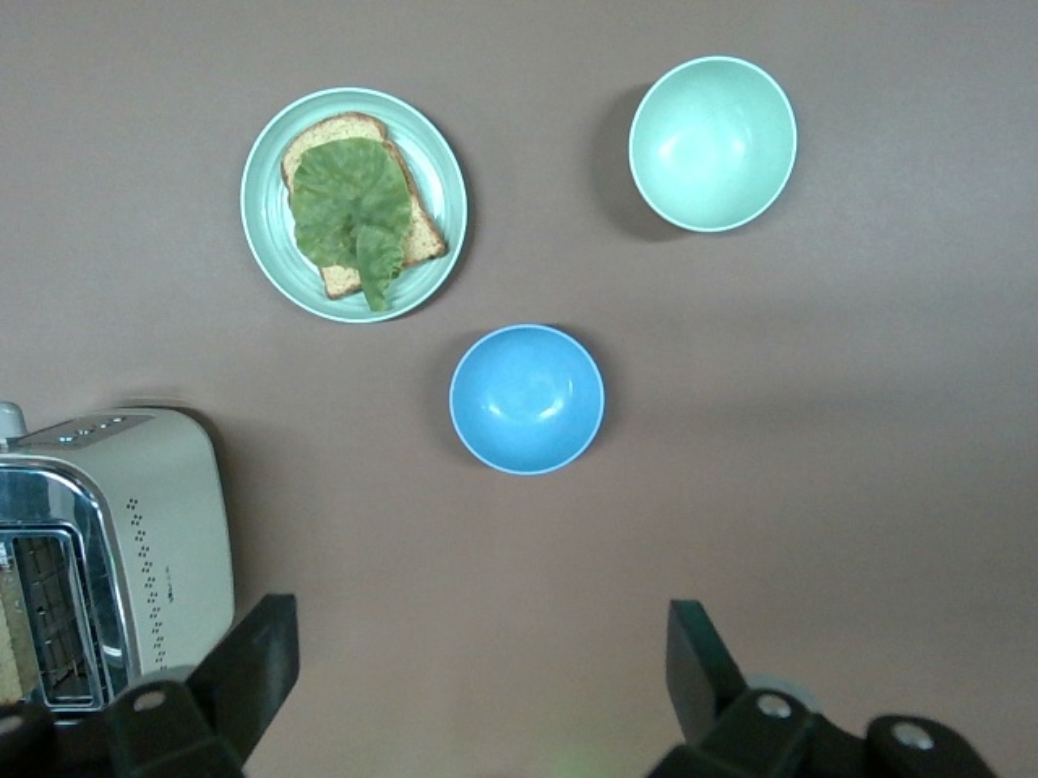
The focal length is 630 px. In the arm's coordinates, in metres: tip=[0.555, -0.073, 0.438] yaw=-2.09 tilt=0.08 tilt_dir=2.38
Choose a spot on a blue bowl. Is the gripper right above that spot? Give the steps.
Blue bowl: at (527, 389)
Spot straight below the gripper: (522, 383)
Gap right in the image ≈ 0.004 m
Gap up in the image ≈ -0.006 m
Image right, in the arm's axes = (cos(yaw), sin(yaw)) = (cos(-2.09), sin(-2.09)) = (-0.496, -0.868)
Image up, in the arm's axes = (-sin(yaw), cos(yaw)) = (0.868, -0.496)
Move = gap right × image right + gap up × image up = 0.004 × (-0.496, -0.868) + (-0.006) × (0.868, -0.496) = (-0.007, 0.000) m
New position = tip + move = (0.555, -0.073) + (-0.007, 0.000) = (0.548, -0.073) m
Length of the move = √((-0.007)² + 0.000²) = 0.007 m
Lined up (within 0.02 m)? 0.007 < 0.02, so yes
